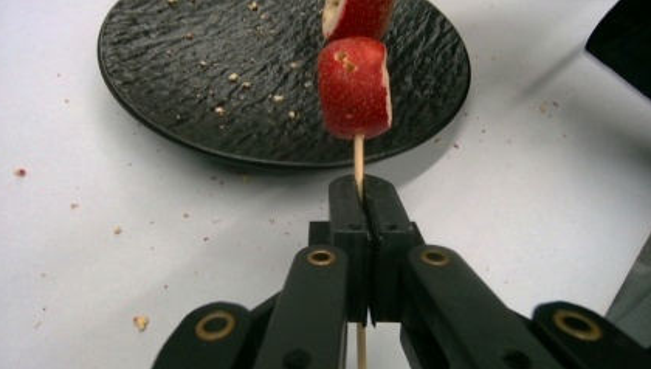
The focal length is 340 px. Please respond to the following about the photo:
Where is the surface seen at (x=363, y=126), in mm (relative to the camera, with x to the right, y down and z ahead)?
(11, -17, 98)

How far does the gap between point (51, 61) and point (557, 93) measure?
0.32 m

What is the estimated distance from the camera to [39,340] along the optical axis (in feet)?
0.37

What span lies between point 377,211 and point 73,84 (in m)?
0.19

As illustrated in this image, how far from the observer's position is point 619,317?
0.14 meters

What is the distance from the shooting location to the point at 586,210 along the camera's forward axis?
0.562 ft

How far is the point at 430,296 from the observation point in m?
0.06

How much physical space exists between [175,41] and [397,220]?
179mm

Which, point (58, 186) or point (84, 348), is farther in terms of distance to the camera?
point (58, 186)

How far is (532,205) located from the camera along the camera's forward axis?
169 millimetres

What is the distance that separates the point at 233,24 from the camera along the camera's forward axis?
216mm

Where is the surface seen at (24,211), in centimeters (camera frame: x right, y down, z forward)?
(-12.5, 1.1, 13.8)

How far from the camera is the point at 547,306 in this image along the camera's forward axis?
0.196 ft

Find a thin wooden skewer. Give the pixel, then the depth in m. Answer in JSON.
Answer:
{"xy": [355, 158], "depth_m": 0.105}

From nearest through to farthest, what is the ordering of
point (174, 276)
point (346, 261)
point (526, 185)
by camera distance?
point (346, 261)
point (174, 276)
point (526, 185)

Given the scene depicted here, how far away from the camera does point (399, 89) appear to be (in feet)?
0.63

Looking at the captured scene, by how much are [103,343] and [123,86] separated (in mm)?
110

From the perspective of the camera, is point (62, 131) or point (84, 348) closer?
point (84, 348)
